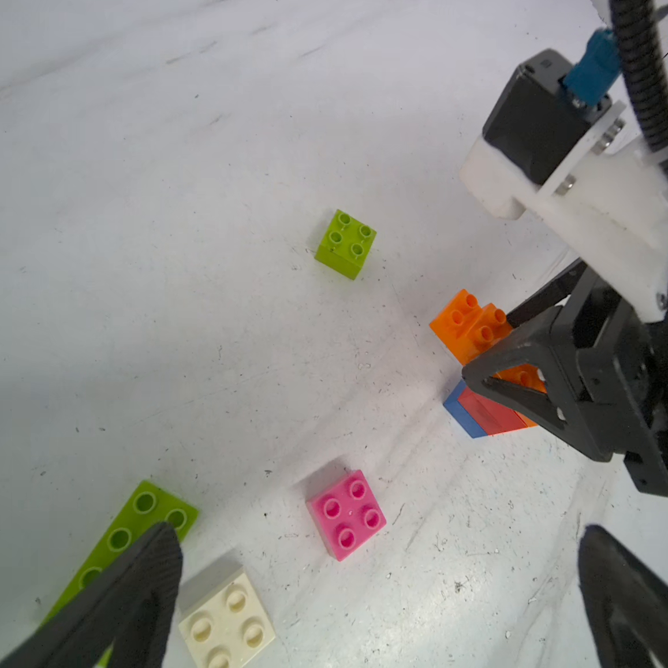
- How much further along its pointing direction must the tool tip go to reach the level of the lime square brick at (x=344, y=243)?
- 19.0cm
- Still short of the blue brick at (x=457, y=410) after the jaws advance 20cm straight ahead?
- nope
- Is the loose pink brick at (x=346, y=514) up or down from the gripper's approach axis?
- down
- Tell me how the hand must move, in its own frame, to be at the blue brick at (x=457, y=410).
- right by 5.0cm, down by 7.8cm, forward by 14.5cm
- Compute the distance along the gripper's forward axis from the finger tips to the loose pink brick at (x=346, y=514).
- 7.8cm
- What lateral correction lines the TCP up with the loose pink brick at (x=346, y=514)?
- left by 1.9cm
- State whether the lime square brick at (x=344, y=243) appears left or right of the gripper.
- left
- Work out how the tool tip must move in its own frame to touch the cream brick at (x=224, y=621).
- left by 7.0cm, down by 10.0cm, forward by 3.6cm
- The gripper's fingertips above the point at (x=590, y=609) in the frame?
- yep
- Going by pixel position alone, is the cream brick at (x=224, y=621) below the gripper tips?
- yep
